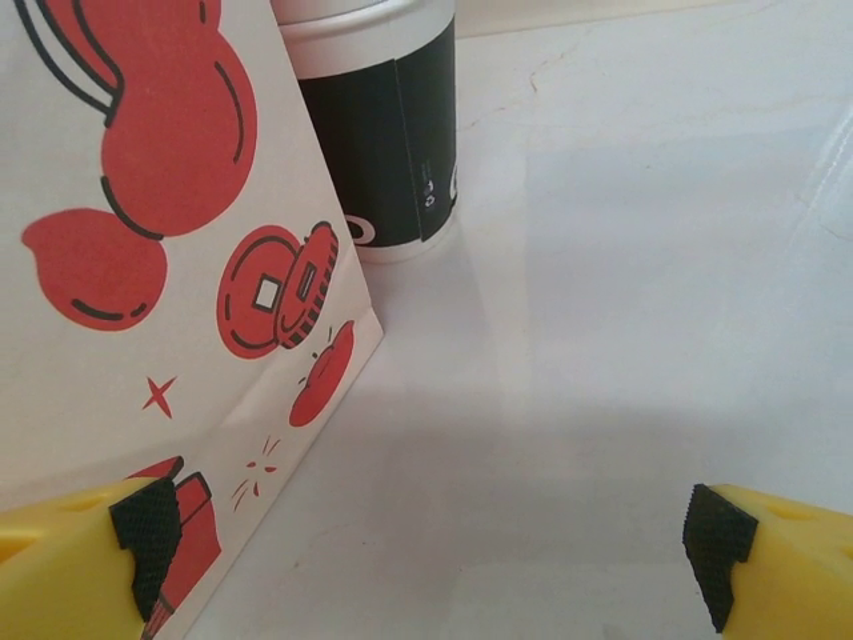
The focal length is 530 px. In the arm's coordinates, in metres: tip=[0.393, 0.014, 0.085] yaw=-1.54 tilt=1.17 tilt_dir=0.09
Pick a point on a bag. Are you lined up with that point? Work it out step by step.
Bag: pixel (191, 326)
Spot straight below the gripper: (465, 598)
Gap right in the picture: about -0.051 m
Gap up in the picture: about 0.038 m
Picture right, in the arm's axes = (cos(yaw), sin(yaw)) = (cos(-1.54), sin(-1.54)) = (0.031, -1.000)
Picture up, in the arm's axes = (-sin(yaw), cos(yaw)) = (1.000, 0.031)
Move = gap right * picture right + gap up * picture up = -0.051 * (0.031, -1.000) + 0.038 * (1.000, 0.031) = (0.036, 0.052) m
Target = tip + move = (0.393, 0.014) + (0.036, 0.052) = (0.429, 0.066) m
Length of the move = sqrt(0.036^2 + 0.052^2) = 0.063 m
Lined up (within 0.02 m)? 0.063 >= 0.02, so no
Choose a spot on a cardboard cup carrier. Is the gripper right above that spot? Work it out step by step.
Cardboard cup carrier: pixel (375, 70)
Spot straight below the gripper: (465, 598)
Gap right in the picture: about -0.015 m
Gap up in the picture: about 0.135 m
Picture right, in the arm's axes = (cos(yaw), sin(yaw)) = (cos(-1.54), sin(-1.54)) = (0.031, -1.000)
Picture up, in the arm's axes = (-sin(yaw), cos(yaw)) = (1.000, 0.031)
Move = gap right * picture right + gap up * picture up = -0.015 * (0.031, -1.000) + 0.135 * (1.000, 0.031) = (0.135, 0.019) m
Target = tip + move = (0.393, 0.014) + (0.135, 0.019) = (0.528, 0.033) m
Length of the move = sqrt(0.135^2 + 0.019^2) = 0.136 m
Lined up (within 0.02 m)? 0.136 >= 0.02, so no
